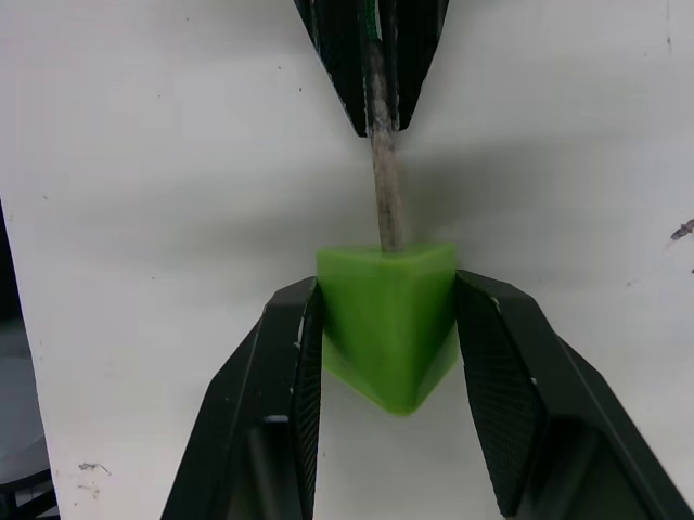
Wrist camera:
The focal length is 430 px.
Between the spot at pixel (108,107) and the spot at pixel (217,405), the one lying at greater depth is the spot at pixel (108,107).
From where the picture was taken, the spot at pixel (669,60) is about 10.2 centimeters away.
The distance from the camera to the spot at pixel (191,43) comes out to 10.4 centimeters.
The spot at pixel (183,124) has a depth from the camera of 10.4 centimeters.
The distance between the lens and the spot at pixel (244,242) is 10.3 centimeters.
